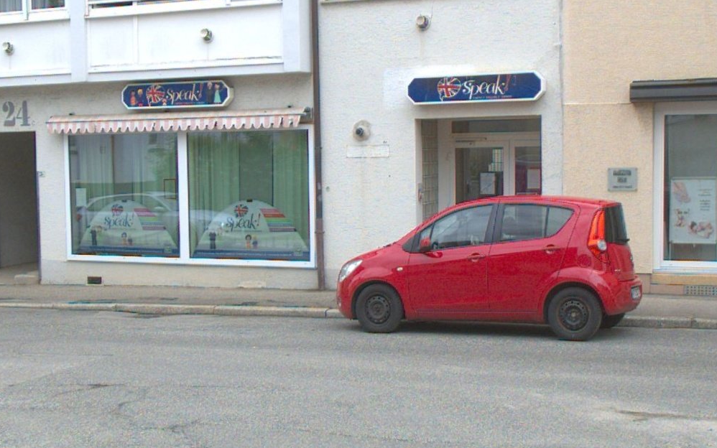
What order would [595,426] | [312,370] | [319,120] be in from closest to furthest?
[595,426], [312,370], [319,120]

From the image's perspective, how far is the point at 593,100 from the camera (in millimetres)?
16497

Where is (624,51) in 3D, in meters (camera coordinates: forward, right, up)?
(16.33, 3.68, 2.28)

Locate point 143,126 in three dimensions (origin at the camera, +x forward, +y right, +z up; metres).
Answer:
(19.07, -3.57, 1.55)

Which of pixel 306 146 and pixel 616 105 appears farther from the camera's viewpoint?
pixel 306 146

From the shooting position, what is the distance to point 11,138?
2337 centimetres

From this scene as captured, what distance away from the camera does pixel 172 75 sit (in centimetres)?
1868

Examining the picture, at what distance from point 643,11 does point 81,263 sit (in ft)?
33.2

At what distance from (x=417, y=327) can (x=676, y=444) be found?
22.7 ft

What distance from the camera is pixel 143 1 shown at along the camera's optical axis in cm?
1874

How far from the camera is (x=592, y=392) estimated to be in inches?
389

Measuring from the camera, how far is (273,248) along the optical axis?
61.2ft

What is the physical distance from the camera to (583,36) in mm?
16525

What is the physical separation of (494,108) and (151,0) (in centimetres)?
585

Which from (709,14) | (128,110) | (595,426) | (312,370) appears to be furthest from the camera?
(128,110)

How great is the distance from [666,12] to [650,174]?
2107mm

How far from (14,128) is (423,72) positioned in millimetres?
7662

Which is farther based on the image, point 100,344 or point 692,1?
point 692,1

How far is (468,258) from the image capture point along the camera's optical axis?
13.6 metres

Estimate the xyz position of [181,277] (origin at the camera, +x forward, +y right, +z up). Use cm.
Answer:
(1930, -297, -86)

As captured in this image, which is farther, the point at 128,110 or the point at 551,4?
the point at 128,110

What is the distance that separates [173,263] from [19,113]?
3.99m

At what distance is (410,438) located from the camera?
27.2ft
